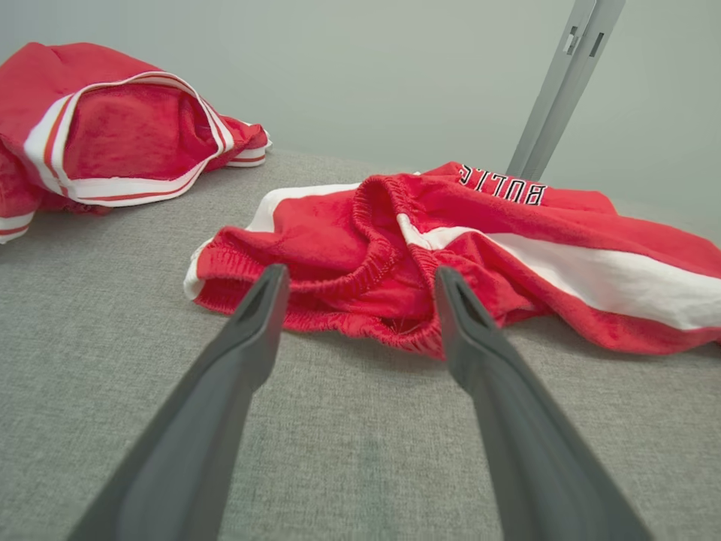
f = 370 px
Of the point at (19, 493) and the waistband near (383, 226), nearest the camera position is the point at (19, 493).
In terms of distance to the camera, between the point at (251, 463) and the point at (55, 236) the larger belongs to the point at (55, 236).
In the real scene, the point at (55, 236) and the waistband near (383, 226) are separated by 0.209 m, point to point.
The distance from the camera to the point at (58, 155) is 0.172 m.
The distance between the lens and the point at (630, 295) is 0.186 m.
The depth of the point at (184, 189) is 0.271 m.
